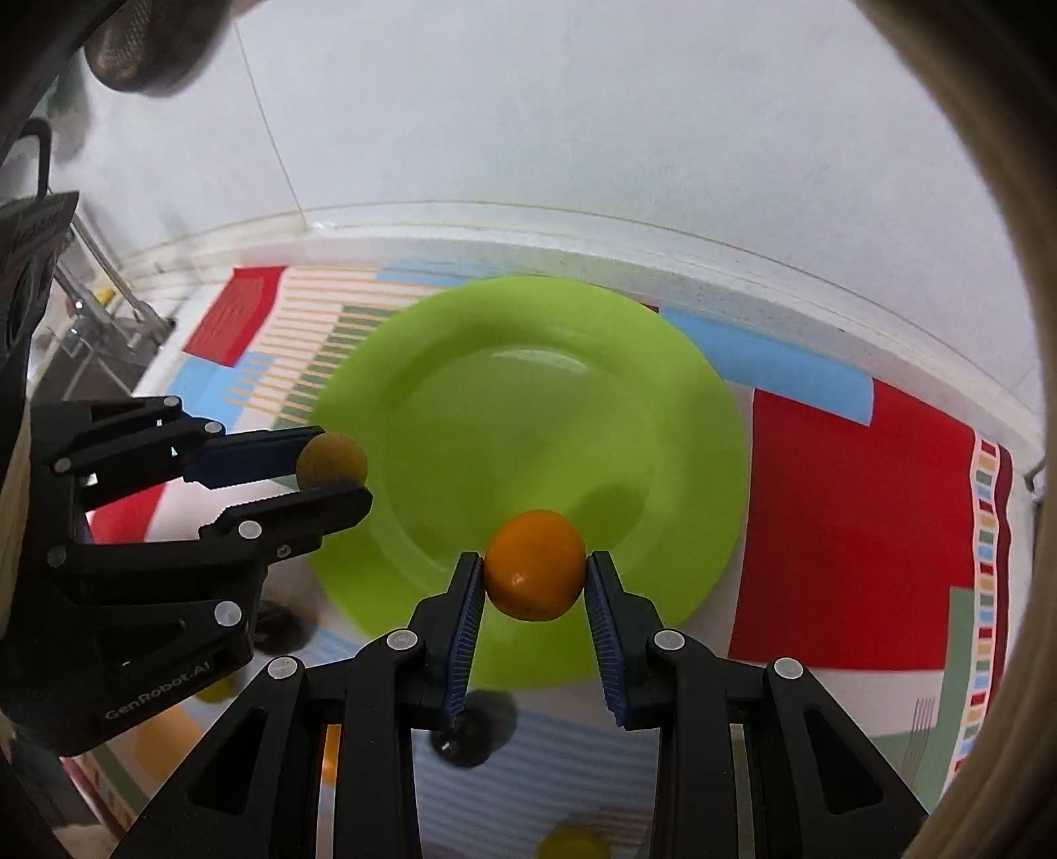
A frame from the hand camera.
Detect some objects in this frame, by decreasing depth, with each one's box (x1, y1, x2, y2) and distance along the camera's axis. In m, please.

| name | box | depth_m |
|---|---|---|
| green plate | [312, 277, 748, 691] | 0.207 |
| dark round fruit | [431, 710, 493, 768] | 0.121 |

